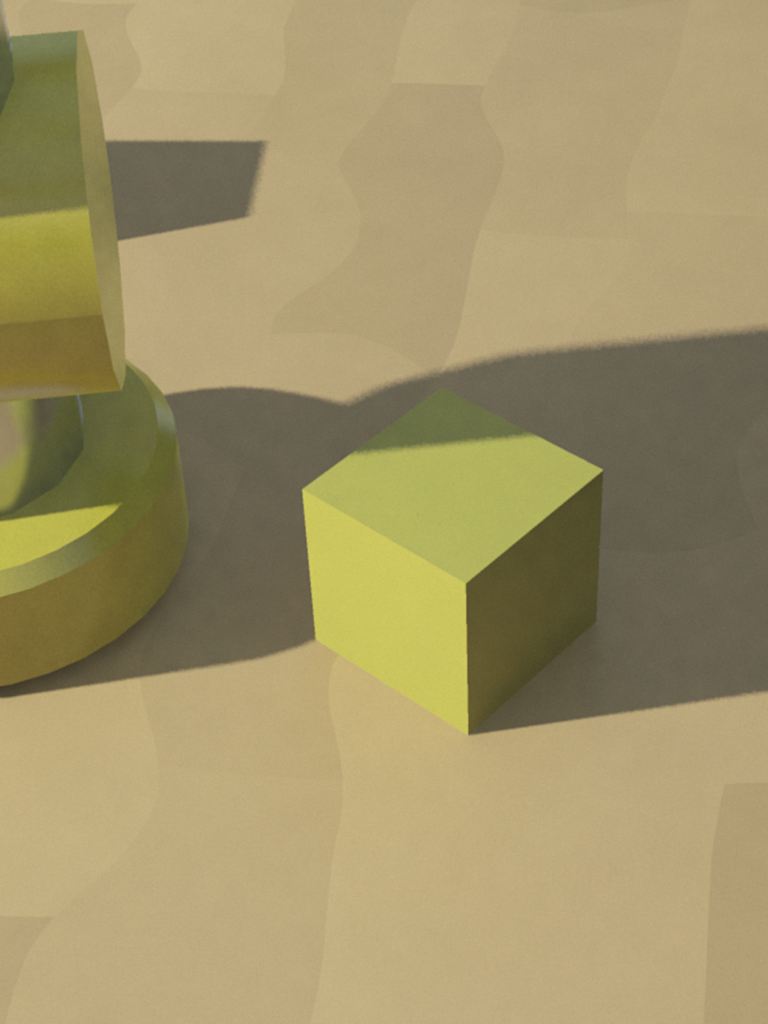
Input: What's the distance to the block at column 454, row 556 from the camera position, in m?
Output: 0.405 meters
Input: i need the depth for the spot at pixel column 515, row 18
[m]
Output: 0.682 meters
Input: Tell me how far into the scene the spot at pixel column 267, row 841 sits, measured from the camera. [m]
Output: 0.410 meters
Input: Which is nearer in depth, the spot at pixel column 363, row 426 or the spot at pixel column 312, row 11?
Output: the spot at pixel column 363, row 426
Input: Can you tell how far the spot at pixel column 31, row 621 is from the camera, in m?
Output: 0.433 meters
